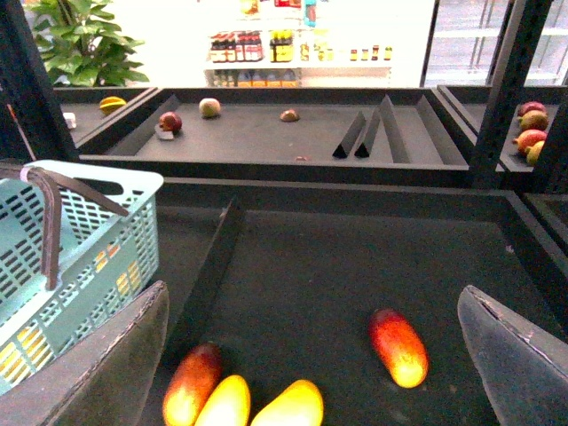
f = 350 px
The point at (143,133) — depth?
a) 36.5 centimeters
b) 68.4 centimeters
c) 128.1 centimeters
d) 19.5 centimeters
c) 128.1 centimeters
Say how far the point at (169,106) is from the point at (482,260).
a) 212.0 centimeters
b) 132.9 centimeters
b) 132.9 centimeters
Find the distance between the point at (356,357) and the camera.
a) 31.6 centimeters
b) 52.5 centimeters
b) 52.5 centimeters
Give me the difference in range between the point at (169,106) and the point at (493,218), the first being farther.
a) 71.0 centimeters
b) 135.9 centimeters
a) 71.0 centimeters
